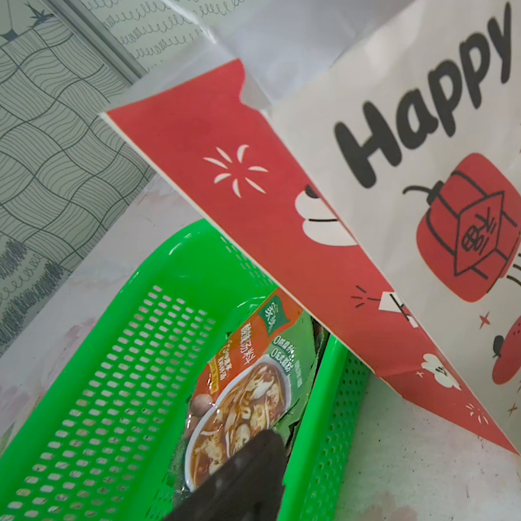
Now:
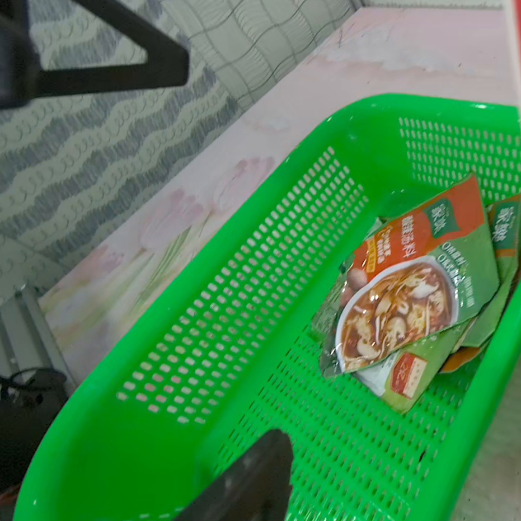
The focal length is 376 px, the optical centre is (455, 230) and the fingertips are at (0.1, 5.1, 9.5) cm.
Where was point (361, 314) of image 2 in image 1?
[210, 437]
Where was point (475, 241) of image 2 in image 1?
[300, 326]
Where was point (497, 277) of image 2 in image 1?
[315, 351]
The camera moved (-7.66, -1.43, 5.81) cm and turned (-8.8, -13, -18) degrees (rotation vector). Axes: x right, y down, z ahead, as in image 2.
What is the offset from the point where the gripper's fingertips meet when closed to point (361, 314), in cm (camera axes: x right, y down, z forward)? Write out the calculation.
Same point in image 1: (210, 437)
Lens distortion: small
Corrected for the turn = (210, 437) rotated by (8.8, 13, 18) degrees = (292, 291)
Shift in x = 292 - 361 = -69 px
Pixels from centre = 292 - 455 = -163 px
Depth = (focal length * move right - pixels from centre * move ahead) / shift = (376 * (-7.66) - (-163) * 5.81) / (-69) = (-2880.16 - (-947.03)) / (-69) = -1933.13 / (-69) = 28.0 cm
Right of the camera ≈ -7.0 cm
Down from the camera ≈ 5.9 cm
From the fingertips = (right, down, depth) - fingertips = (-7.0, 5.9, 28.0) - (0.1, 5.1, 9.5) = (-7.1, 0.8, 18.5) cm
Between the fingers? no
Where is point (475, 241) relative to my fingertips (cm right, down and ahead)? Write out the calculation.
Same point in image 1: (300, 326)
Lens distortion: small
Corrected for the turn = (300, 326) rotated by (8.8, 13, 18) degrees = (382, 228)
Shift in x = 382 - 475 = -93 px
Pixels from centre = 382 - 455 = -73 px
Depth = (focal length * move right - pixels from centre * move ahead) / shift = (376 * (-7.66) - (-73) * 5.81) / (-93) = (-2880.16 - (-424.13)) / (-93) = -2456.03 / (-93) = 26.4 cm
Right of the camera = (x - centre x) * depth / focal length = (475 - 455) * 26.4 / 376 = 1.4 cm
Down from the camera = (y - centre y) * depth / focal length = (241 - 230) * 26.4 / 376 = 0.8 cm
From the fingertips = (right, down, depth) - fingertips = (1.4, 0.8, 26.4) - (0.1, 5.1, 9.5) = (1.3, -4.3, 16.9) cm
Between the fingers? no
